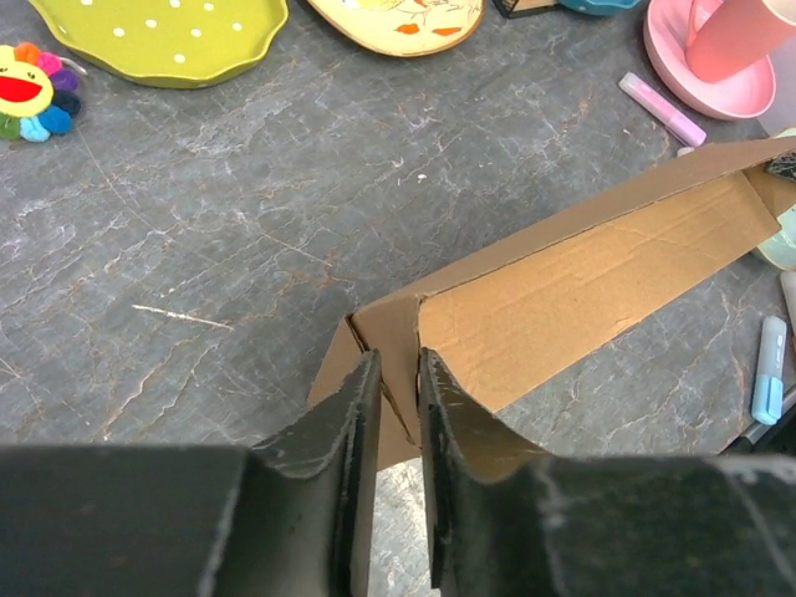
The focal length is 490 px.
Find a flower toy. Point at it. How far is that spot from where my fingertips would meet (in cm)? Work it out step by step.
Where the fingertips would meet: at (399, 361), depth: about 14.9 cm
Flower toy: at (40, 105), depth: about 33.6 cm
Ahead = object depth - fingertip depth = 33.6 - 14.9 = 18.7 cm
Right of the fingertips: about -25.2 cm
Down from the fingertips: about -15.5 cm
Straight-line distance = sqrt(ahead^2 + right^2 + down^2) = sqrt(18.7^2 + (-25.2)^2 + (-15.5)^2) = 35.0 cm
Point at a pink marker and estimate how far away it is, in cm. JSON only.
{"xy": [675, 121], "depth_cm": 55.2}
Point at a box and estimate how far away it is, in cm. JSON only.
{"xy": [518, 310], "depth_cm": 20.7}
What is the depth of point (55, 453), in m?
0.034
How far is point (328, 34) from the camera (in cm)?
45.3
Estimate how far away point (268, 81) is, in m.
0.417
